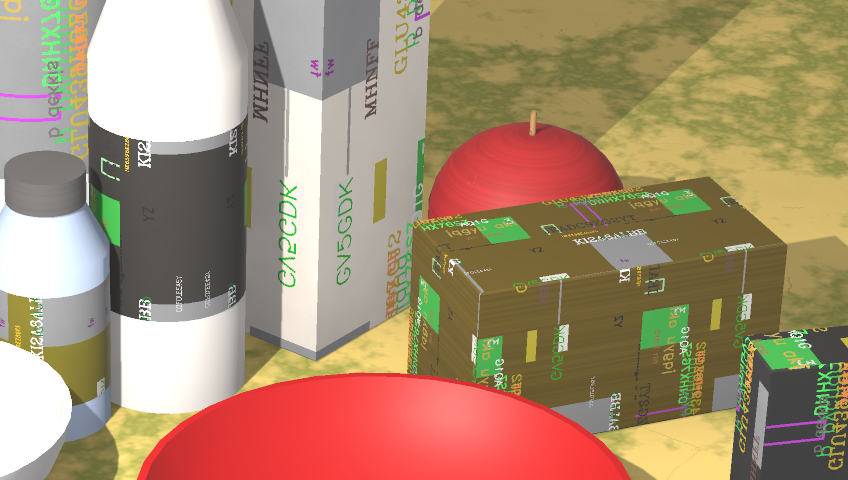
How far does the camera sit from the box @ <598, 301>, in cm? No need to be exact.
Answer: ~113 centimetres.
Looking at this photo, what's the depth of the bottle @ <57, 280>, in cm? No need to be exact.
Answer: ~111 centimetres.
what is distance of the spot at <421, 324> to the camera
Use cm. No need to be exact.
Answer: ~117 centimetres.
